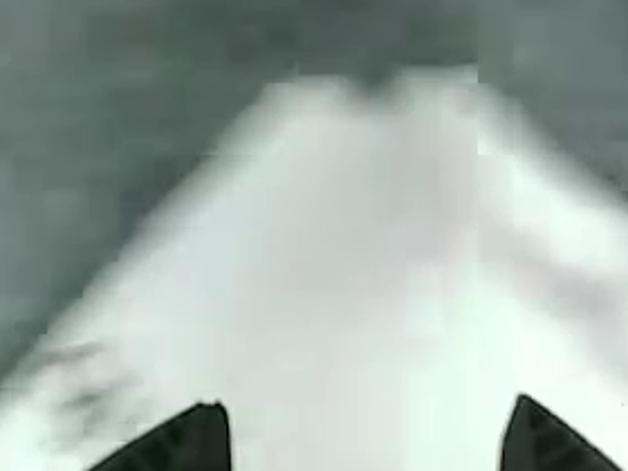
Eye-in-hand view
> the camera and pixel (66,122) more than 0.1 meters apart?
Yes
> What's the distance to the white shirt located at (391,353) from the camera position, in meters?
0.172 meters.
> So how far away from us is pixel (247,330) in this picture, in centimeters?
About 17.1 centimeters.
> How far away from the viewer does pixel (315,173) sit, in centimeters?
Close to 16.6 centimeters.
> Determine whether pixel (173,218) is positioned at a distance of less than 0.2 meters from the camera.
Yes
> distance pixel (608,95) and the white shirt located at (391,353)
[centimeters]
I get 5.4 centimeters.
